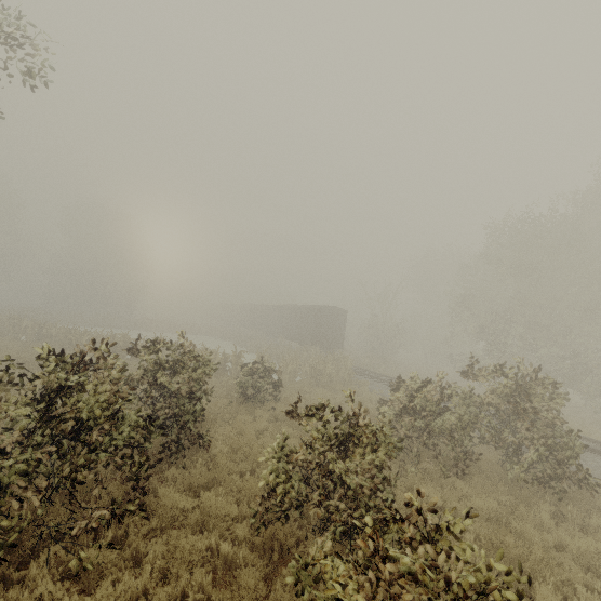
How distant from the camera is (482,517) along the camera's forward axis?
7.46 m

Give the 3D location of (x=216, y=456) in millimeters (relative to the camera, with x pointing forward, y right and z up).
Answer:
(8607, -2093, -3921)

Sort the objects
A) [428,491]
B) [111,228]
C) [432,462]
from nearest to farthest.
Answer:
[428,491]
[432,462]
[111,228]

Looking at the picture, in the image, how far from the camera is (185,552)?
5.03 m

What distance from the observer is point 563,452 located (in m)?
8.56

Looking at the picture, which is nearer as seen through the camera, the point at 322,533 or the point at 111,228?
the point at 322,533

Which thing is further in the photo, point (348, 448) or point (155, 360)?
point (155, 360)

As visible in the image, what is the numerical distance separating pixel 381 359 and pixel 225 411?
853 inches

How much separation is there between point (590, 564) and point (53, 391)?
967 cm

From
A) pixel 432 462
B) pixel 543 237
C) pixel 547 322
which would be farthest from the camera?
pixel 547 322

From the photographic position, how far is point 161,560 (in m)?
4.83

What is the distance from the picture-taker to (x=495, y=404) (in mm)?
9585

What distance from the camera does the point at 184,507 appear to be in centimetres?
644

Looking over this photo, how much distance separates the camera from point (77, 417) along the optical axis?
5.42 meters

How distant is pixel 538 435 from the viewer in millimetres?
9438

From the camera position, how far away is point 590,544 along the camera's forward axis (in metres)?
6.41

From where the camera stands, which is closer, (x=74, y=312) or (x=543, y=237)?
(x=543, y=237)

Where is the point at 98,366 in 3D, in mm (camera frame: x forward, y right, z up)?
(5592, -3265, -1089)
